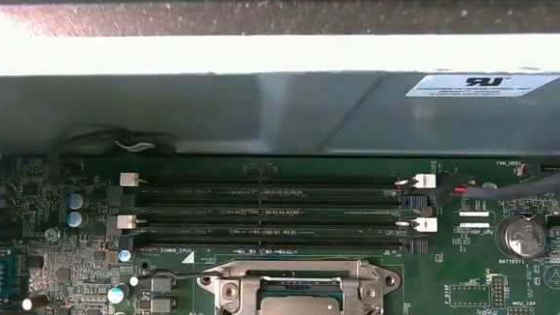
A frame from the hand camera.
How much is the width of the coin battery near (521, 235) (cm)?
approximately 2.2 centimetres
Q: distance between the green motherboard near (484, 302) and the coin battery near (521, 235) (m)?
approximately 0.039 metres
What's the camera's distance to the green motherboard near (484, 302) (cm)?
approximately 19.4 centimetres
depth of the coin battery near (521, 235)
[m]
approximately 0.190 metres
